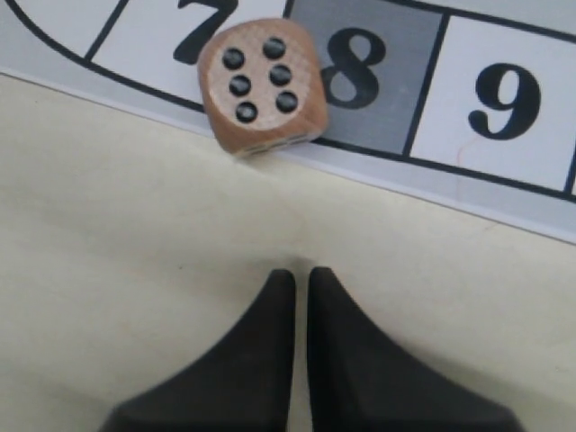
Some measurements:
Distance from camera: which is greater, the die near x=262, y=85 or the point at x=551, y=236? The point at x=551, y=236
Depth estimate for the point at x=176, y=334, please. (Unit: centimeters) ~13.2 cm
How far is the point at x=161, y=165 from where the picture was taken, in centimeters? ~13.5 cm
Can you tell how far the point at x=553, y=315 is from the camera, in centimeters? ~12.8 cm
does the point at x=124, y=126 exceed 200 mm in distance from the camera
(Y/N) N
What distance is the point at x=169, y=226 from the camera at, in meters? ~0.134 m
